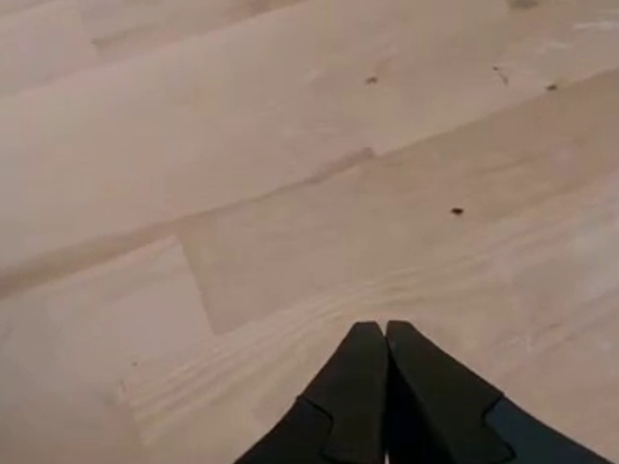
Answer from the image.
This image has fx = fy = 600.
depth at the point at column 146, row 221:
9.9in
the point at column 146, row 221 → the point at column 21, row 65 length:
4.1in
3D distance between the point at column 328, row 350 and the point at column 210, row 214:
3.0in
